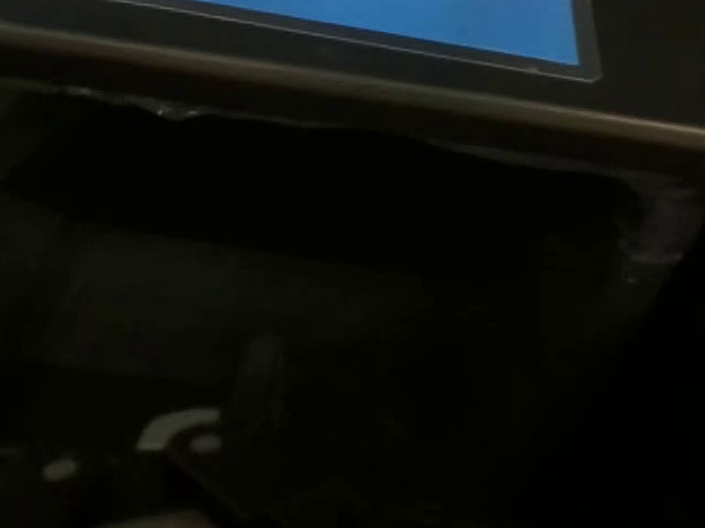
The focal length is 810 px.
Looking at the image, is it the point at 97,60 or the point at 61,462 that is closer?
the point at 61,462

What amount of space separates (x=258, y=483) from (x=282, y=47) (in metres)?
0.168

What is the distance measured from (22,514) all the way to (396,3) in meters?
0.207

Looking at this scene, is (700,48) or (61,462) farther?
(700,48)

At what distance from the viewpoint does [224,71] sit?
0.240 metres

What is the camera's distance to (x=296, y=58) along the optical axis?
0.241 m

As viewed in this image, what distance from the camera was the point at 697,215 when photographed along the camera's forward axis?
30.0 cm

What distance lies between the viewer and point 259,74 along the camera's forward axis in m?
0.240

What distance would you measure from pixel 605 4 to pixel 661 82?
0.133 ft

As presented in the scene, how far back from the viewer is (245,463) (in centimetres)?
11.0

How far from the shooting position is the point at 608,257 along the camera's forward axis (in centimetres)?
33.3

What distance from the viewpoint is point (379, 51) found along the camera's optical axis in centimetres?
24.8

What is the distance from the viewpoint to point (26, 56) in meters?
0.242

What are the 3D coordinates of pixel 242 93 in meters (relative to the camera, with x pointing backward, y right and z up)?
(-0.245, -0.033, 0.052)

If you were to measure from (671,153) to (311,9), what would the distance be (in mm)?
120

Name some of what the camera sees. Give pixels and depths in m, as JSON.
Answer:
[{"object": "bin", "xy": [299, 84], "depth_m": 0.241}]

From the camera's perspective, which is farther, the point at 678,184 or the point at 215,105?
the point at 678,184

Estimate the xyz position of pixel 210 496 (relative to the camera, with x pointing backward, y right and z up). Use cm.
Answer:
(-10.4, -1.8, -2.9)
